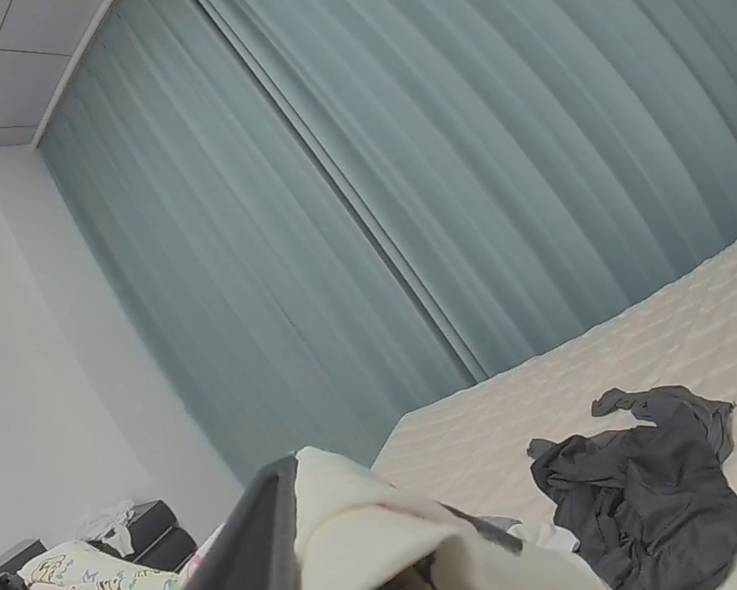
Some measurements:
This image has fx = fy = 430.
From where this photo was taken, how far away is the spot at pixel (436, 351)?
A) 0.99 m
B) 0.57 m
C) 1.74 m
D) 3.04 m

C

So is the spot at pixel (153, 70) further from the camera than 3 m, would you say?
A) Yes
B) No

B

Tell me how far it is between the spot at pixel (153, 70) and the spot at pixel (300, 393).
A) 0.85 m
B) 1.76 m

B

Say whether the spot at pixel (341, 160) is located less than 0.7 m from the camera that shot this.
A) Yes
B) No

B

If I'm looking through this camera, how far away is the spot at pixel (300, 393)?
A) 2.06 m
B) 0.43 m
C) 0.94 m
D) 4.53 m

A

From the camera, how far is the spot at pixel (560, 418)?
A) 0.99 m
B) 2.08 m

A

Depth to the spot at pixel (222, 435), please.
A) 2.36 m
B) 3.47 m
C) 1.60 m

A

